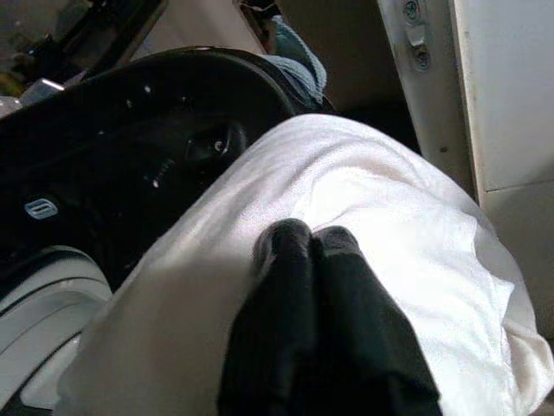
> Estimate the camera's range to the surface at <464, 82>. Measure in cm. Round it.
26
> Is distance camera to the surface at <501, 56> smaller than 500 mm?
yes
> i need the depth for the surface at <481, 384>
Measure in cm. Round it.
10
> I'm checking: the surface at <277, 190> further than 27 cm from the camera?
no
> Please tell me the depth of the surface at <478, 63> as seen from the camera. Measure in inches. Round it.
10
